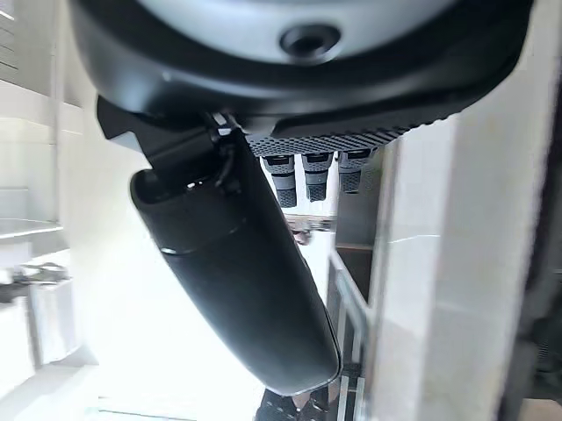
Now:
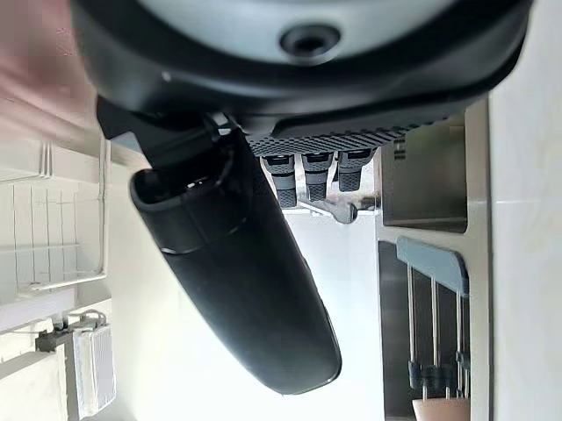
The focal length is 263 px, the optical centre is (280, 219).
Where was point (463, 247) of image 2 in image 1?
[370, 316]
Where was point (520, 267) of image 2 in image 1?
[389, 355]
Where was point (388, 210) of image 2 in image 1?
[339, 233]
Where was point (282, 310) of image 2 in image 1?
on the gripper
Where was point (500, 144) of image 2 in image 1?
[395, 275]
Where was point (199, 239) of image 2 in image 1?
on the gripper
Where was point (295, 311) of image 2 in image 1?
on the gripper
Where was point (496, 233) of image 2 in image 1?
[384, 325]
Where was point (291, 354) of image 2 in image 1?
on the gripper
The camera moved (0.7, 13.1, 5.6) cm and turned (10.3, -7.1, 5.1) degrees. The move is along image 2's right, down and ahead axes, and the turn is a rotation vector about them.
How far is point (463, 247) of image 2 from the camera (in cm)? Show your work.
Match in image 1: (370, 316)
Lens distortion: small
With the camera's turn undone = (370, 316) rotated by (-10.3, 7.1, -5.1) degrees = (430, 370)
Parallax in y = 370 - 247 = 123 px
Pixels from centre = 370 - 219 = 151 px
Depth = (focal length * move down - pixels from centre * move ahead) / parallax = (263 * 13.1 - 151 * 5.6) / 123 = (3445.3 - 845.6) / 123 = 2599.7 / 123 = 21.1 cm
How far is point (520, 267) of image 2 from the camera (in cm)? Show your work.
Match in image 1: (389, 355)
Lens distortion: small
With the camera's turn undone = (389, 355) rotated by (-10.3, 7.1, -5.1) degrees = (463, 420)
Parallax in y = 420 - 267 = 153 px
Pixels from centre = 420 - 219 = 201 px
Depth = (focal length * move down - pixels from centre * move ahead) / parallax = (263 * 13.1 - 201 * 5.6) / 153 = (3445.3 - 1125.6) / 153 = 2319.7 / 153 = 15.2 cm
